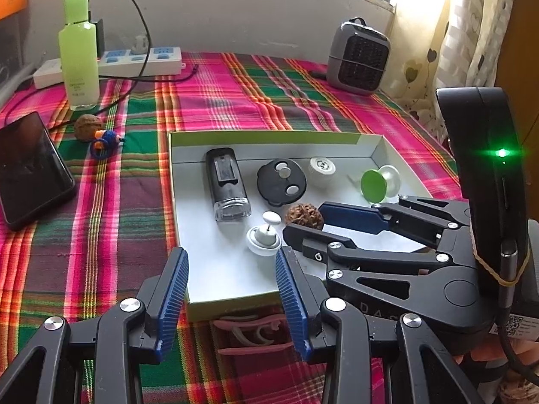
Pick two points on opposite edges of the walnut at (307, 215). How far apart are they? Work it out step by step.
Physical span ≈ 2.8 cm
Edges: (287, 212), (323, 218)
Span in the image = √((323 − 287)² + (218 − 212)²) = 36 px
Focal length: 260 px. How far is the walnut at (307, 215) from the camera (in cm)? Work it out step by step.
Depth = focal length × physical span / span in the image = 260 × 2.8 / 36 = 20.2 cm
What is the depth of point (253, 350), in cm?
12.4
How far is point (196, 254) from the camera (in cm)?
17.8
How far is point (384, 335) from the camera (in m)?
0.06
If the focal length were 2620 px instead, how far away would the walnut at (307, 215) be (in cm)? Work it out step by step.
Depth = focal length × physical span / span in the image = 2620 × 2.8 / 36 = 203.8 cm
